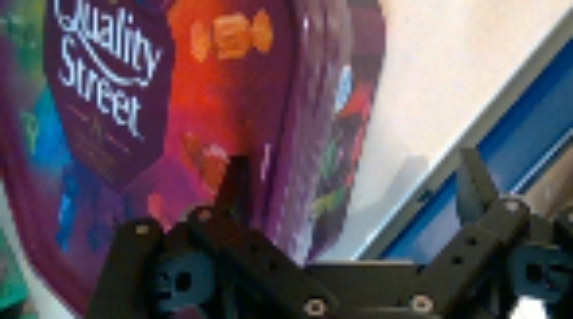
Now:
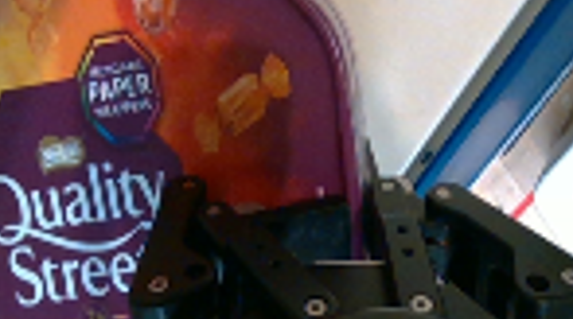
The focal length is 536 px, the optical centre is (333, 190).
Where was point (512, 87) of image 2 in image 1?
[515, 137]
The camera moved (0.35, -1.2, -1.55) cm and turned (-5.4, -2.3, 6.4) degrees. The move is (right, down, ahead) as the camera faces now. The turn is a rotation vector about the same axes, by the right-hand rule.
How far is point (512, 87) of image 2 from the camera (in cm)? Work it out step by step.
Same point in image 1: (515, 137)
Lens distortion: too large to triangulate
Depth by eye ≈ 22.6 cm
